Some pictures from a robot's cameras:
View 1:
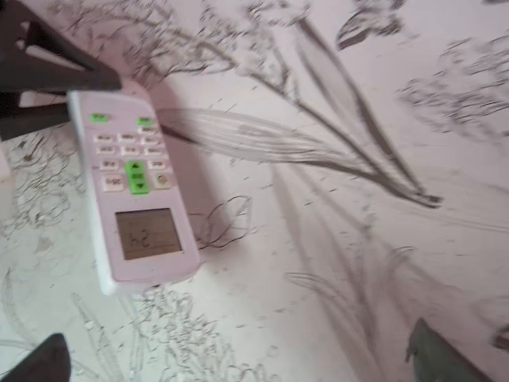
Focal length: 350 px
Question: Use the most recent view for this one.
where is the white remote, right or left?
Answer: left

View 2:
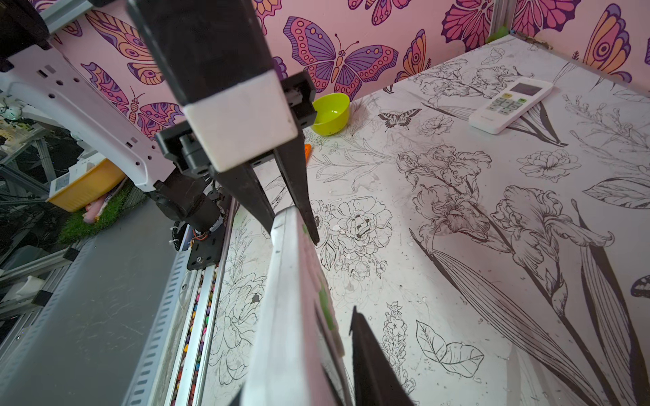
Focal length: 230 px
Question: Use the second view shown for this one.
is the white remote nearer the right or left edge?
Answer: right

